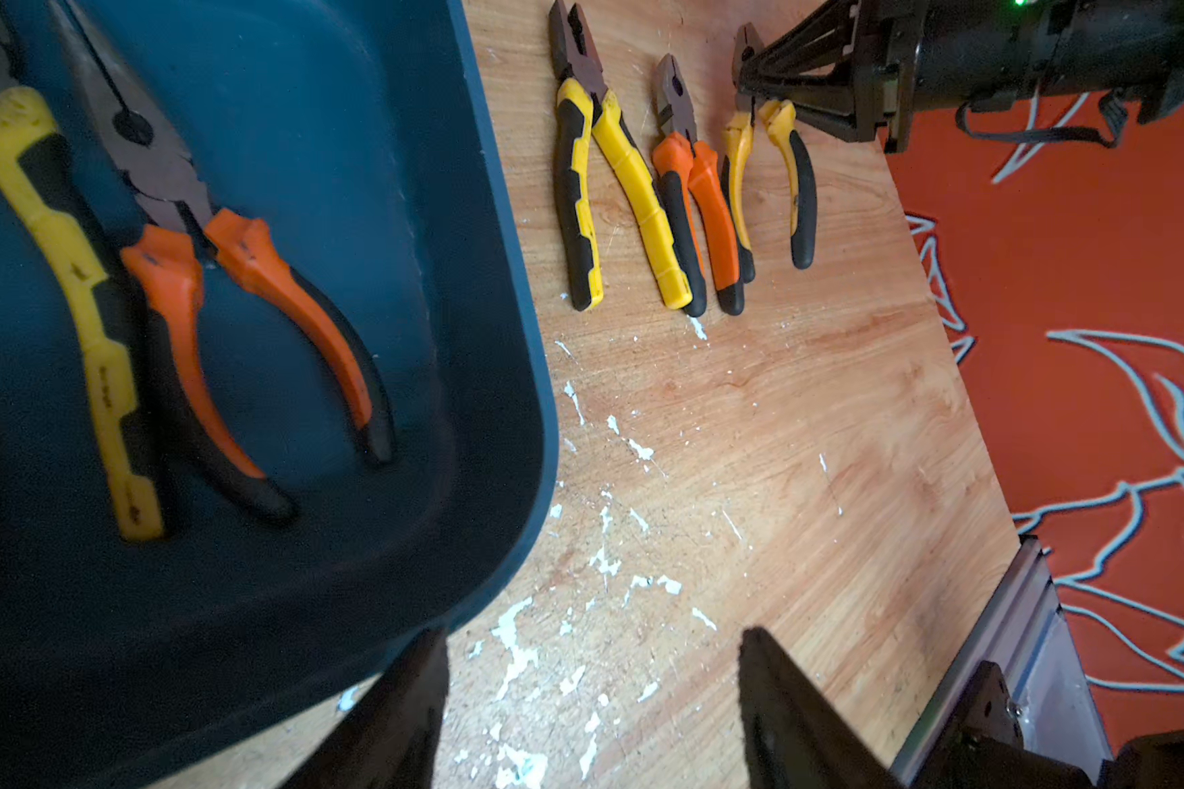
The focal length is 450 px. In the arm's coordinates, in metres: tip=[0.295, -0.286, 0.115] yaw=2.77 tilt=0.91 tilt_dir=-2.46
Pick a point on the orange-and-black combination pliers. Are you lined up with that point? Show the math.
Orange-and-black combination pliers: pixel (685, 156)
Spot straight below the gripper: (447, 600)
Error right in the image ≈ 0.120 m
Error up in the image ≈ 0.232 m
Image right, in the arm's axes = (cos(yaw), sin(yaw)) = (cos(2.77), sin(2.77)) = (-0.932, 0.363)
Image up, in the arm's axes = (-sin(yaw), cos(yaw)) = (-0.363, -0.932)
Move = error right · image right + error up · image up = 0.120 · (-0.932, 0.363) + 0.232 · (-0.363, -0.932) = (-0.196, -0.173) m
Target = tip + move = (0.295, -0.286) + (-0.196, -0.173) = (0.099, -0.459) m
Length of the move = √((-0.196)² + (-0.173)²) = 0.261 m
Lined up (within 0.02 m)? 0.261 ≥ 0.02, so no
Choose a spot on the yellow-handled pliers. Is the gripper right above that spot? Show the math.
Yellow-handled pliers: pixel (776, 110)
Spot straight below the gripper: (447, 600)
Error right in the image ≈ 0.179 m
Error up in the image ≈ 0.276 m
Image right, in the arm's axes = (cos(yaw), sin(yaw)) = (cos(2.77), sin(2.77)) = (-0.932, 0.363)
Image up, in the arm's axes = (-sin(yaw), cos(yaw)) = (-0.363, -0.932)
Move = error right · image right + error up · image up = 0.179 · (-0.932, 0.363) + 0.276 · (-0.363, -0.932) = (-0.267, -0.192) m
Target = tip + move = (0.295, -0.286) + (-0.267, -0.192) = (0.028, -0.478) m
Length of the move = √((-0.267)² + (-0.192)²) = 0.329 m
Lined up (within 0.02 m)? 0.329 ≥ 0.02, so no
